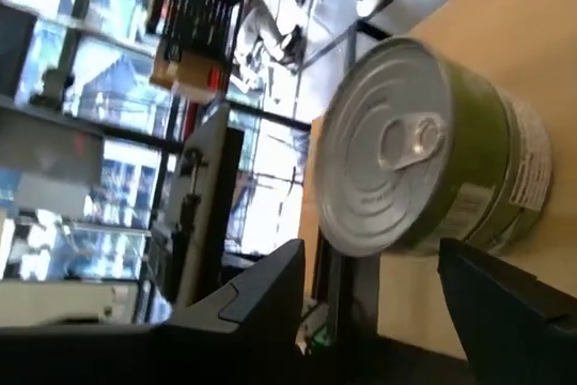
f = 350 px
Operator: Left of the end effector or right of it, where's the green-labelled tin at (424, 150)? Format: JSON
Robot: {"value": "right"}
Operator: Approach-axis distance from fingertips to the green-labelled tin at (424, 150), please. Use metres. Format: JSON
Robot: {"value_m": 0.021}
